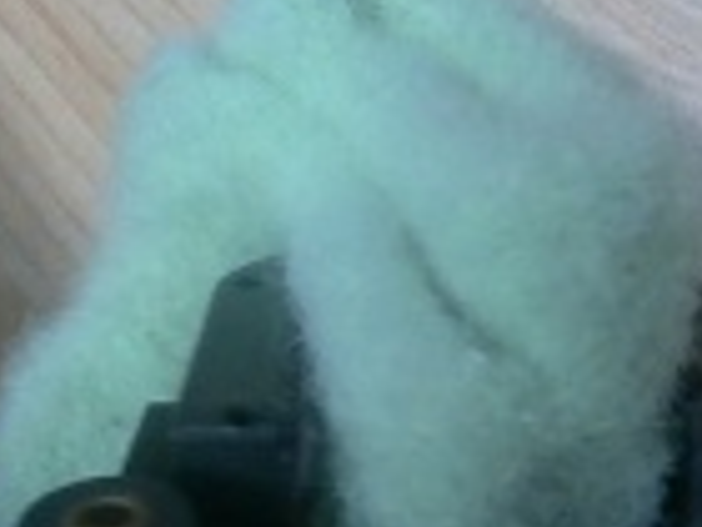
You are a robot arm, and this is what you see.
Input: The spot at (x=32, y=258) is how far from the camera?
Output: approximately 15.5 cm
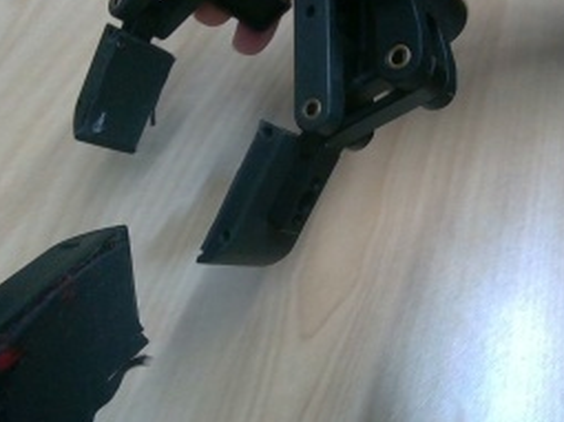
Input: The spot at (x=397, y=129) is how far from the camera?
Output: approximately 22.8 cm
